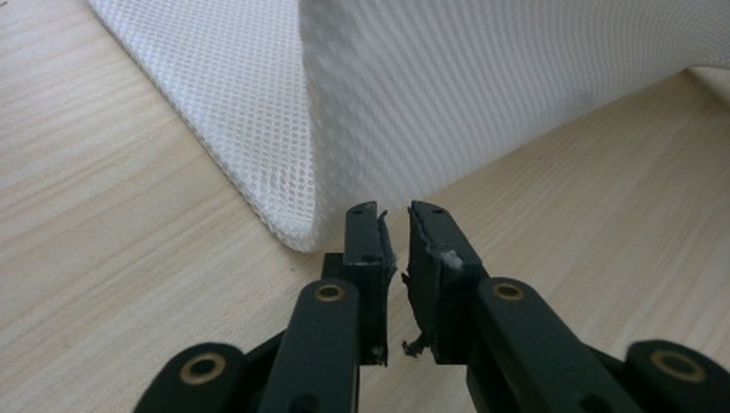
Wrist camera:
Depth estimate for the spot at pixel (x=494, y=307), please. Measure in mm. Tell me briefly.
The spot at pixel (x=494, y=307) sits 65 mm from the camera.

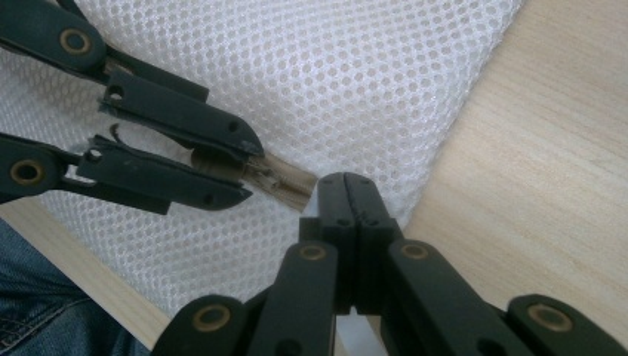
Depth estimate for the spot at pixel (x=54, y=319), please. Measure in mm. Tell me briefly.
The spot at pixel (x=54, y=319) sits 205 mm from the camera.

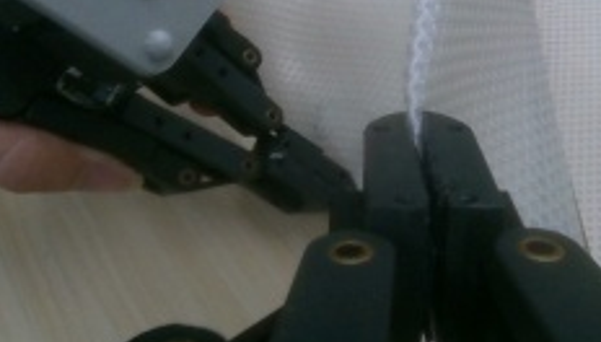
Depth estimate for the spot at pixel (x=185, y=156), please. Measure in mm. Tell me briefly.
The spot at pixel (x=185, y=156) sits 183 mm from the camera.

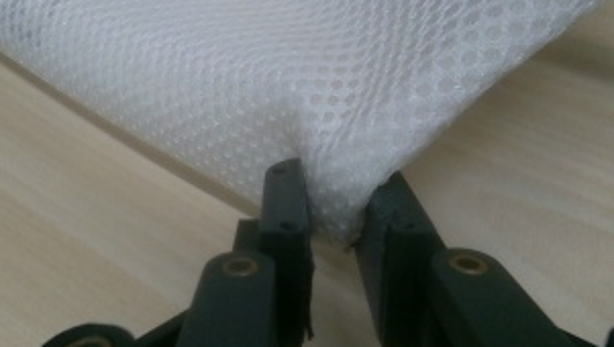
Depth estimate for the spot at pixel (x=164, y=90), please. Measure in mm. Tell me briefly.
The spot at pixel (x=164, y=90) sits 130 mm from the camera.

